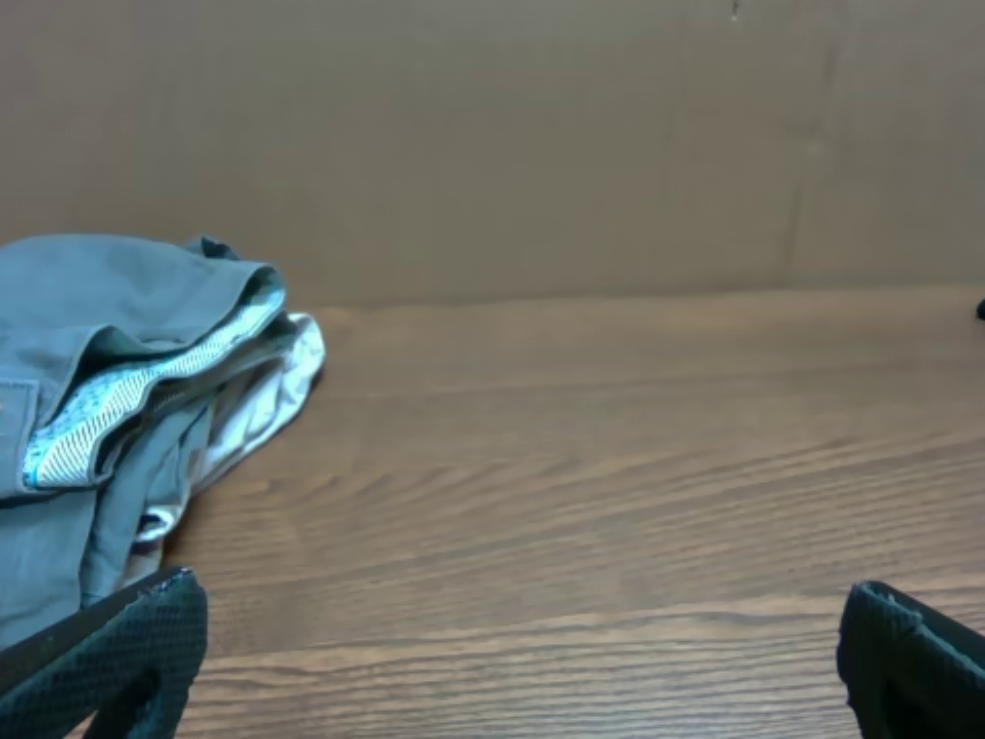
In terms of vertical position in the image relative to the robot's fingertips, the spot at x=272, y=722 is further down.
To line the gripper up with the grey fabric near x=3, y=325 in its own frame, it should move 0.278 m left and 0.060 m down.
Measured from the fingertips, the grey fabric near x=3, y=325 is 0.381 m away.
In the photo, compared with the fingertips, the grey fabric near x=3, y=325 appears higher.
